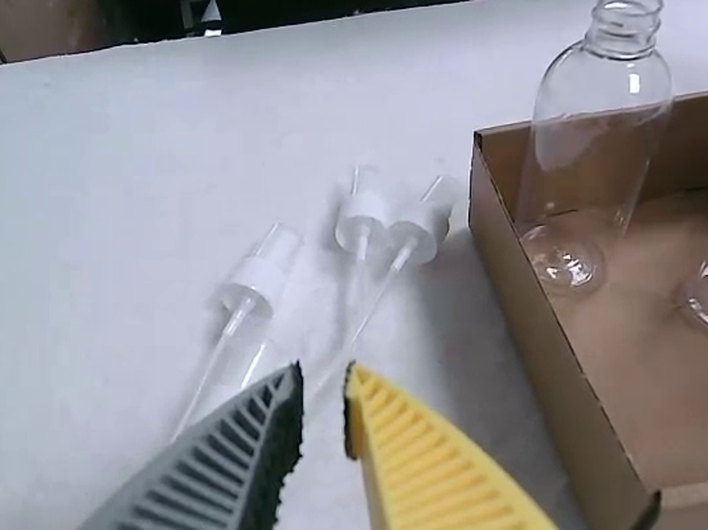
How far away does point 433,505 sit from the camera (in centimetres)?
8.5

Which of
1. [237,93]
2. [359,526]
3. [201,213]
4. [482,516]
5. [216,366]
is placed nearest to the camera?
[482,516]

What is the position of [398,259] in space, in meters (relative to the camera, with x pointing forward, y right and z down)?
(0.255, 0.019, -0.002)

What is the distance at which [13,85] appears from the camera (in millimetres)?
411

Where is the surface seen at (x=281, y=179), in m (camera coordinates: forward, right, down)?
(0.319, -0.039, -0.046)

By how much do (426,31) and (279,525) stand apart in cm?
34.4

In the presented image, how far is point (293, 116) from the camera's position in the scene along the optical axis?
36.0 centimetres

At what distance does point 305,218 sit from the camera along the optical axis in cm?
29.5

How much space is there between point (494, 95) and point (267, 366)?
22.4 cm

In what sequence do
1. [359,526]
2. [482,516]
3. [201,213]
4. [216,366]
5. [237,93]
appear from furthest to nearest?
[237,93] → [201,213] → [216,366] → [359,526] → [482,516]

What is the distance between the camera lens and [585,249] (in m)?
0.245

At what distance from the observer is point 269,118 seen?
14.22 inches

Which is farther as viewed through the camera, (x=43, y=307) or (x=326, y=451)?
(x=43, y=307)

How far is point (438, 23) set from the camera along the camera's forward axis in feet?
1.394

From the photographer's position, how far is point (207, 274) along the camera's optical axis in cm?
27.3

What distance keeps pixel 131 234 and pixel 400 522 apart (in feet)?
0.815

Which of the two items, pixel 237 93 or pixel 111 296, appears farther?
pixel 237 93

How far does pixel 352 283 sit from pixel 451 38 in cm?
23.0

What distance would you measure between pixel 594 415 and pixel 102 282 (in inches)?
8.44

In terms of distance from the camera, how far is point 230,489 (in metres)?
0.089

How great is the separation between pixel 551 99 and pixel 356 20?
281 millimetres

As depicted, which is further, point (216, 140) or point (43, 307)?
point (216, 140)

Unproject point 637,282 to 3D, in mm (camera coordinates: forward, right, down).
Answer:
(248, 117, 7)
